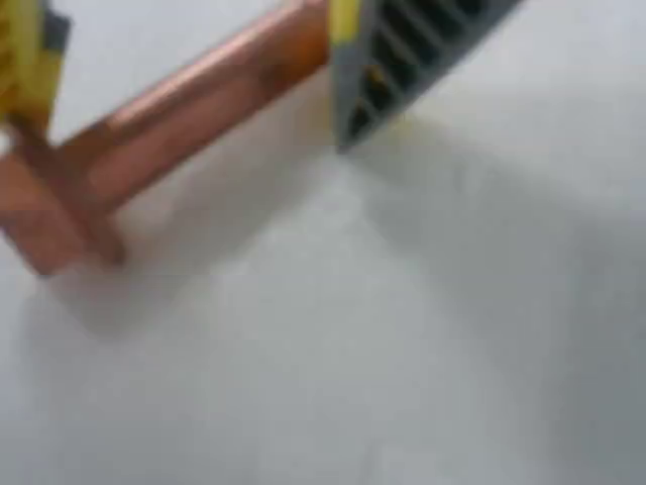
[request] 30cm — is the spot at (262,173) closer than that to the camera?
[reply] yes
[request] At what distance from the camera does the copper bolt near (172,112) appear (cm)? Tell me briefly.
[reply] Relative to the camera, the copper bolt near (172,112) sits at a depth of 9.8cm.
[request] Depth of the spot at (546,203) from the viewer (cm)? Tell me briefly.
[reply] The spot at (546,203) sits 14.1cm from the camera.
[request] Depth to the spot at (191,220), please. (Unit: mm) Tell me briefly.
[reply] From where the picture was taken, the spot at (191,220) is about 120mm away.
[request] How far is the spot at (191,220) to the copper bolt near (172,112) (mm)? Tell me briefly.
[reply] The distance separating the spot at (191,220) and the copper bolt near (172,112) is roughly 31mm.
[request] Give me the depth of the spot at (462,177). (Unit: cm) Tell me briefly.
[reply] The spot at (462,177) lies at roughly 13.1cm from the camera.
